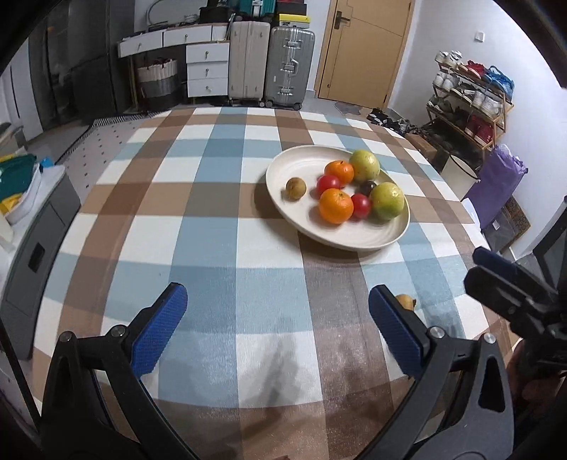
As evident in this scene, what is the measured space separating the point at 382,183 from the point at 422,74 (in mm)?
2349

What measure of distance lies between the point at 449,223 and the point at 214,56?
70.57 inches

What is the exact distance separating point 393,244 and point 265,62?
1.706 meters

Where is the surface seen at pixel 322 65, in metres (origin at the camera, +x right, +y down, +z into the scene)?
(0.452, -1.609, 1.779)

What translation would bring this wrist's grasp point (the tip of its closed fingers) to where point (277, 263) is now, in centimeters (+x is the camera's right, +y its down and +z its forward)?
(-0.1, 0.6, 8.2)

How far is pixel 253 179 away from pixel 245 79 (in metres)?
1.603

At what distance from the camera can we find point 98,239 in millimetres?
195

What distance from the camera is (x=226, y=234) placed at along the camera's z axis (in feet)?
0.750

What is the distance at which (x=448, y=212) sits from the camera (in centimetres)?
31.9

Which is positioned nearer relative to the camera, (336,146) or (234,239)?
(234,239)

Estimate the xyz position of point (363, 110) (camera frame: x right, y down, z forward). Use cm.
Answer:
(94.0, -123.7, 204.8)

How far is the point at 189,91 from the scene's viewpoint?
146.8 centimetres

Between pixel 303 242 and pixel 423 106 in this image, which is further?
pixel 423 106

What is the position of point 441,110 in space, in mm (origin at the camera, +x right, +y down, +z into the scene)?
(1236, -846, 1145)

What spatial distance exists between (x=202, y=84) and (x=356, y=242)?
5.913 ft

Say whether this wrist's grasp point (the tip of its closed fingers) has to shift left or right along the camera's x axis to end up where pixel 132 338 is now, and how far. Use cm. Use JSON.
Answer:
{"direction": "left", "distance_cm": 5.4}

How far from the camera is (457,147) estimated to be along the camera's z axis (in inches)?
44.29

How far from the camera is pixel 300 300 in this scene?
19.0 cm

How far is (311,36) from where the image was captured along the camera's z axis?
3.936ft

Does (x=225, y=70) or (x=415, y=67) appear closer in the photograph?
(x=225, y=70)

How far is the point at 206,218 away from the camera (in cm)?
24.0

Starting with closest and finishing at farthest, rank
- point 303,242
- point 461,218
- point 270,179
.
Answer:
point 303,242
point 270,179
point 461,218

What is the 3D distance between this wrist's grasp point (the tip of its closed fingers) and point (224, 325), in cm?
7.7

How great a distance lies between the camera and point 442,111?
1.138 meters

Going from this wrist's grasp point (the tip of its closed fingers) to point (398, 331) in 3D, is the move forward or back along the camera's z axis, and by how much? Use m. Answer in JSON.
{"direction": "back", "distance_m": 0.055}

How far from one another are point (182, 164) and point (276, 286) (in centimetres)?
23.3

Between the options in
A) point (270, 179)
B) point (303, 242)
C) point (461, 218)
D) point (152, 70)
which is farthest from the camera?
point (152, 70)
